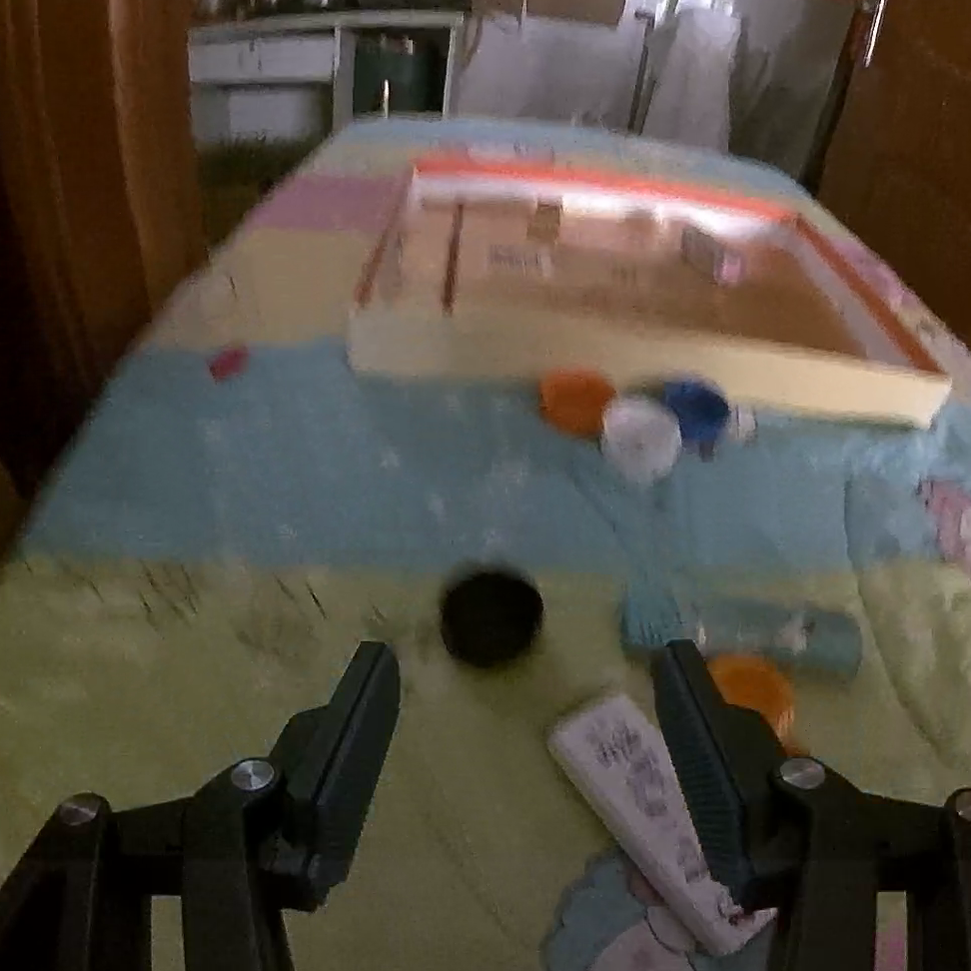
Between the black cap @ 489,614 and the white flat box, the greater distance from the camera belongs to the black cap.
The depth of the orange cap @ 752,687 is 16.1 centimetres.
From the image, the width of the black cap @ 489,614 is estimated at 3.0 centimetres.
